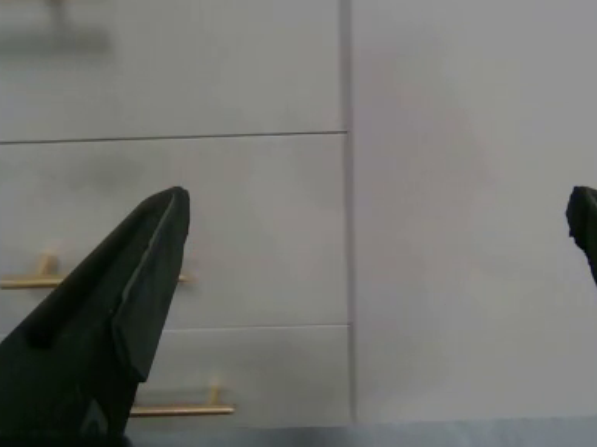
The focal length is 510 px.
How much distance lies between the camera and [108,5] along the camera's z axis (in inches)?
9.88

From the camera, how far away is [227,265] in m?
0.398

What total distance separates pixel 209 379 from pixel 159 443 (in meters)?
0.263

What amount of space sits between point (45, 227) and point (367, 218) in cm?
23.0

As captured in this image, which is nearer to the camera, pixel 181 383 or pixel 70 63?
pixel 70 63

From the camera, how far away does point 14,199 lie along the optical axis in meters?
0.355

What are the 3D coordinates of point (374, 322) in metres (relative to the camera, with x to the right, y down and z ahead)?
(0.069, 0.090, 0.451)

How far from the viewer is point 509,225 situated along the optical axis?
34.9 centimetres

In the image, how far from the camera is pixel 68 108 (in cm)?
29.7

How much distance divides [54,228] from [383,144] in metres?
0.243

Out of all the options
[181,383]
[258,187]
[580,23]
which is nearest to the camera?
[580,23]

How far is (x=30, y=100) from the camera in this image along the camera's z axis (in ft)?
0.969

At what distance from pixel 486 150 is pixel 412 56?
8.2cm

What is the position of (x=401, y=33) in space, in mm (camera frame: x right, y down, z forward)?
(53, -97, 249)

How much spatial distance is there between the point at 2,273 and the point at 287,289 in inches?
8.84

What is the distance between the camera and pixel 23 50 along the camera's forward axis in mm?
272

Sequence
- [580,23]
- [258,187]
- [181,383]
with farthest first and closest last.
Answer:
[181,383], [258,187], [580,23]

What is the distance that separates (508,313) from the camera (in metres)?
0.432

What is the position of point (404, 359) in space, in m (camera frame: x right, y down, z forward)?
(0.108, 0.138, 0.501)

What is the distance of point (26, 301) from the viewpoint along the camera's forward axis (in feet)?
1.462

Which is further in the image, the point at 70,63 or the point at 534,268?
the point at 534,268

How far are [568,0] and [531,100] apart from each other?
0.190ft

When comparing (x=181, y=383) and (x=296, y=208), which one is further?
(x=181, y=383)
